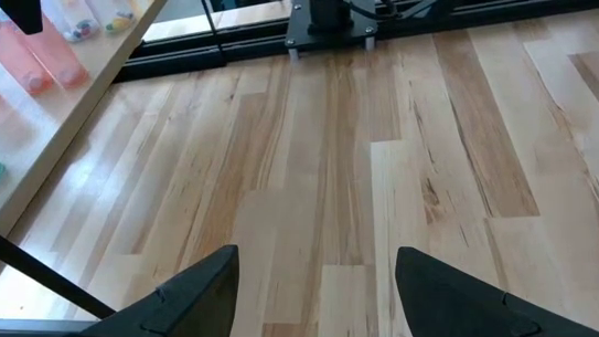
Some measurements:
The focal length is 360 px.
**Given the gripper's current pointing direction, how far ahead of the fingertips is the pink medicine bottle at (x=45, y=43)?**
around 20.7cm

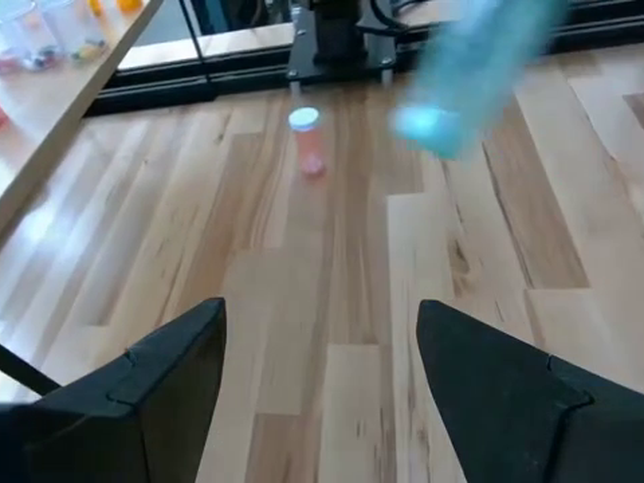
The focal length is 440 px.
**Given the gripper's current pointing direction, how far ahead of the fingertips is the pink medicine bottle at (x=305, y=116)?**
around 29.4cm

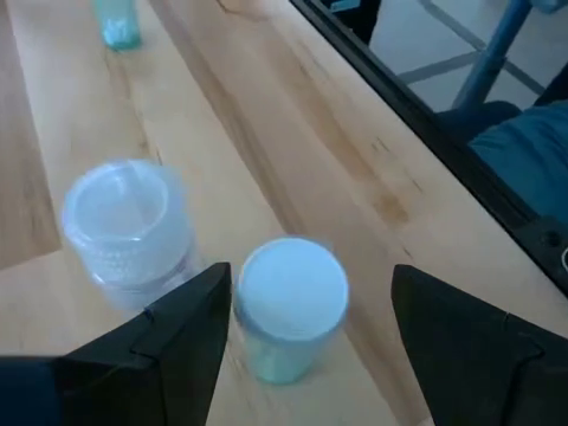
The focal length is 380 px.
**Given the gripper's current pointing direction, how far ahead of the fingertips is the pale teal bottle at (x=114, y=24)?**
around 15.2cm

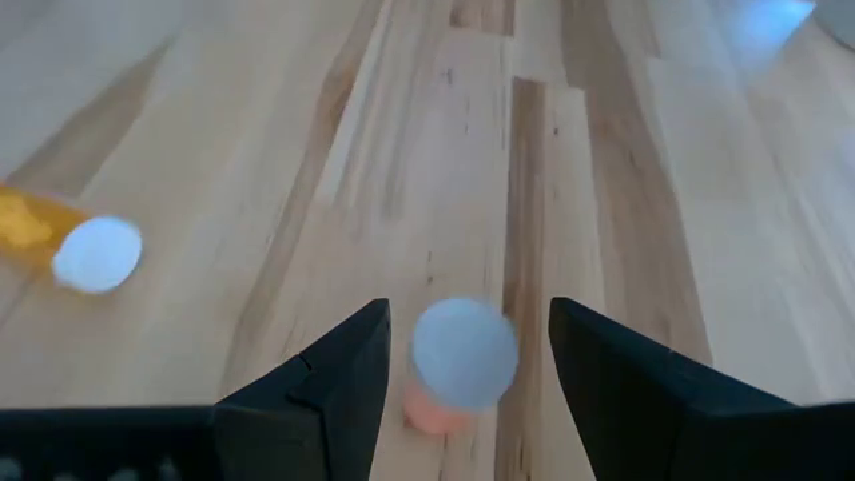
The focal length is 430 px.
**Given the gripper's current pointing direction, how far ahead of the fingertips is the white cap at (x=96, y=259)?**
around 4.1cm

